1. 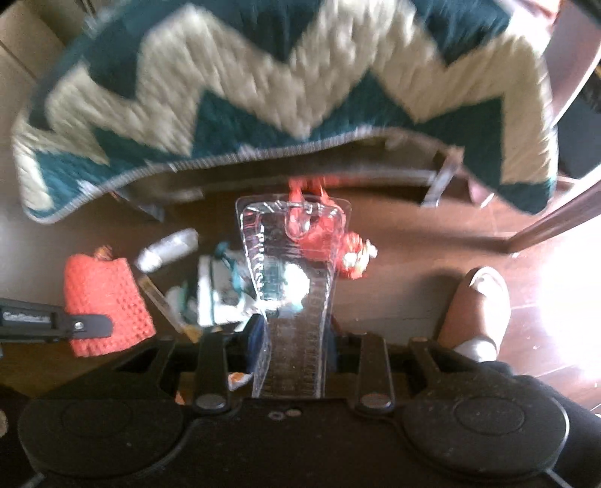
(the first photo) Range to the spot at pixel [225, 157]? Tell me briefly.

12.6 inches from the camera.

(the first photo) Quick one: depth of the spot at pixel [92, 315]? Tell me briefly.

Estimated at 7.6 inches.

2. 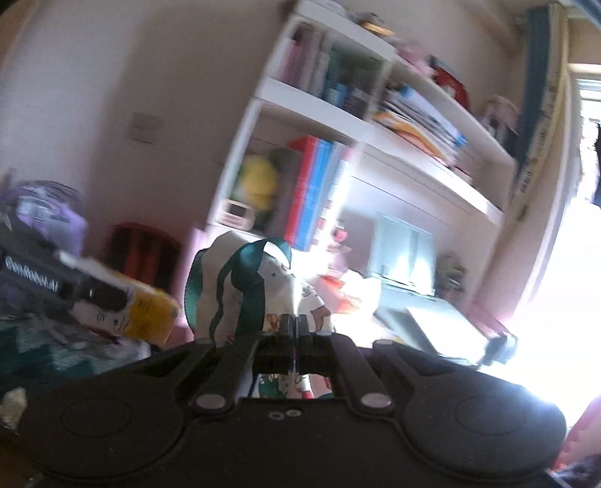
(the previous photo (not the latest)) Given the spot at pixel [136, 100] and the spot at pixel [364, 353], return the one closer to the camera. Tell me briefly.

The spot at pixel [364, 353] is the nearer one.

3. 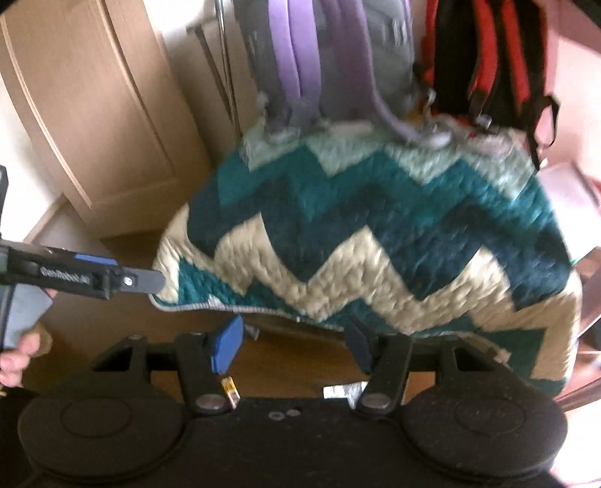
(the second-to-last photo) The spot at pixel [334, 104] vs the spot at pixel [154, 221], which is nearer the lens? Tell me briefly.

The closer one is the spot at pixel [334, 104].

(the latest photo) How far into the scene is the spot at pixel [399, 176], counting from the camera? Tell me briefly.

I'd estimate 15.2 inches.

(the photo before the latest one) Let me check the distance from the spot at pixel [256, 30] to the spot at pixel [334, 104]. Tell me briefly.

Roughly 15.9 inches in a straight line.

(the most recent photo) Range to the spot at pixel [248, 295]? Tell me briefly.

Around 18.3 inches.

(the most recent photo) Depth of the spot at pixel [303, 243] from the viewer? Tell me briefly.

Close to 13.3 inches.

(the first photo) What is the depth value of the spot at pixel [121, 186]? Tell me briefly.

Around 16.5 inches.

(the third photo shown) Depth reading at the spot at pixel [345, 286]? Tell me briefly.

Its depth is about 13.4 inches.

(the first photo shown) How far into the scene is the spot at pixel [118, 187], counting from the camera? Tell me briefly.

16.2 inches, roughly.

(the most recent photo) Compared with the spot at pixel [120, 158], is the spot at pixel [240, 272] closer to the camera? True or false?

true

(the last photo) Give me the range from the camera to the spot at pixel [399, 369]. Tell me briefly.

About 2.7 inches from the camera.

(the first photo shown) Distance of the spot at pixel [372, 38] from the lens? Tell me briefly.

Depth: 5.8 inches.

